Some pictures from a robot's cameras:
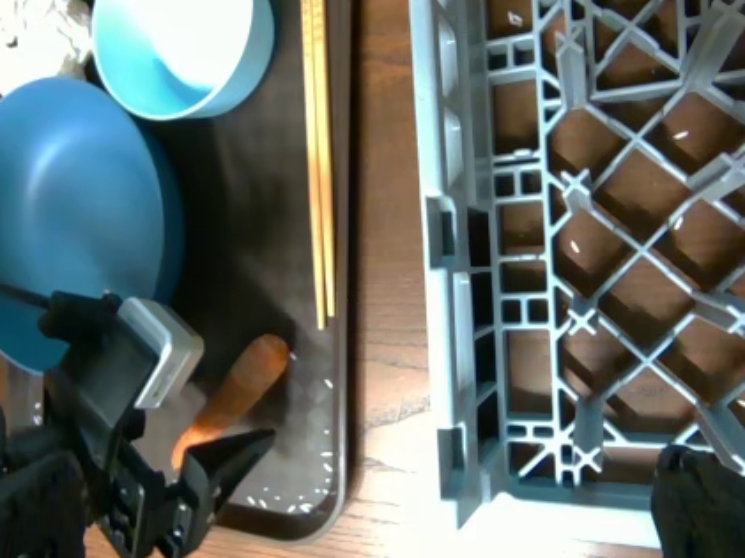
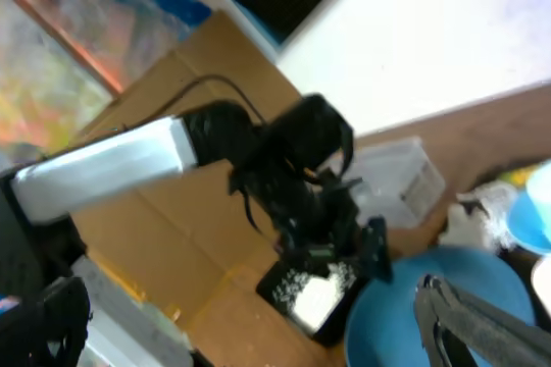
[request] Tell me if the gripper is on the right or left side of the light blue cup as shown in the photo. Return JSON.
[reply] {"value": "left"}
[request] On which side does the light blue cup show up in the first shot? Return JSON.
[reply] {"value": "left"}
